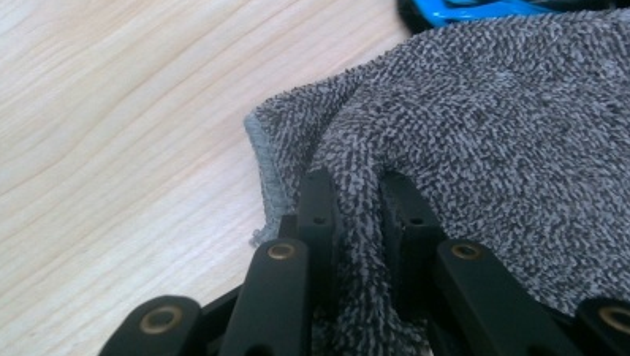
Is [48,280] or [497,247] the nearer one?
[497,247]

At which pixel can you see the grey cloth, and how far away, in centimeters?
[491,135], 8.9 centimeters

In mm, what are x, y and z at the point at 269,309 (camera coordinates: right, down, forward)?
(-7, 21, 55)

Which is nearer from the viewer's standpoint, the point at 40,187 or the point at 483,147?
the point at 483,147

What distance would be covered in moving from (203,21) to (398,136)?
0.117m

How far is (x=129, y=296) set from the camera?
0.444 feet

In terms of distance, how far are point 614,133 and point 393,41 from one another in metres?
0.088

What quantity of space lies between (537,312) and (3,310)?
18.0cm

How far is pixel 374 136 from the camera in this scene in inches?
3.36

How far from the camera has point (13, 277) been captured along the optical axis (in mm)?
139

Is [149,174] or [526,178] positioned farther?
[149,174]

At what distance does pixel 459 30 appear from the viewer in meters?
0.100

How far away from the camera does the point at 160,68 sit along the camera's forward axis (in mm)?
152

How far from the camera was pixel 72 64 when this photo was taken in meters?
0.155

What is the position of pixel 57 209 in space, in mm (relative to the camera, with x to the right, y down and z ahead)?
(-107, 13, 143)

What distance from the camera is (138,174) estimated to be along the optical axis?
14.4cm

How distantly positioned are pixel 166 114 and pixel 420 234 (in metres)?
0.123

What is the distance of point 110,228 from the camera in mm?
140
